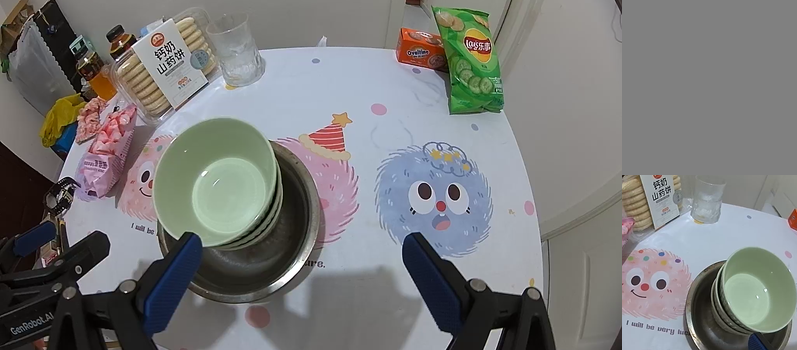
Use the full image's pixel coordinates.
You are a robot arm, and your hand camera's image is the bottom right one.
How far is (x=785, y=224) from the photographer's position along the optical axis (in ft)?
1.644

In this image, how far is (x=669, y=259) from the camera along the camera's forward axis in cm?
32.8

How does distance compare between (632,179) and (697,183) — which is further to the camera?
(697,183)

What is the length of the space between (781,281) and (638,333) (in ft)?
0.812

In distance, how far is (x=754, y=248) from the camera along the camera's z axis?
0.741 ft

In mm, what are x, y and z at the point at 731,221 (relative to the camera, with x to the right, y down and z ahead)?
(62, -114, 439)

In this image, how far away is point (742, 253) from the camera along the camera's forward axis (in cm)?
22.3

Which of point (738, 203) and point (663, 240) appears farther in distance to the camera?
point (738, 203)

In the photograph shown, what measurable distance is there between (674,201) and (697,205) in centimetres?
5.7

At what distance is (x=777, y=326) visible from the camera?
18.4cm

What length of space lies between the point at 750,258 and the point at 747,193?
978 mm

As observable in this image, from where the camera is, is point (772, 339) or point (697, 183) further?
point (697, 183)

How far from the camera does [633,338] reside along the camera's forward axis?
226mm

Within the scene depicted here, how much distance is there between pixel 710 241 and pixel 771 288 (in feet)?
0.611

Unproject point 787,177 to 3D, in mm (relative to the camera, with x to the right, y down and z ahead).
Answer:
(997, -1064, 1625)

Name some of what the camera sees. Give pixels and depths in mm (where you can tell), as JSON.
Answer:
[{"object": "metal bowl", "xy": [707, 339]}, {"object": "clear glass", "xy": [708, 199]}, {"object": "biscuit pack", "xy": [652, 195], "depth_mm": 309}]

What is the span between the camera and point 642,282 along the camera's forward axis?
28.7 centimetres

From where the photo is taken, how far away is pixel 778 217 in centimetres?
51.3
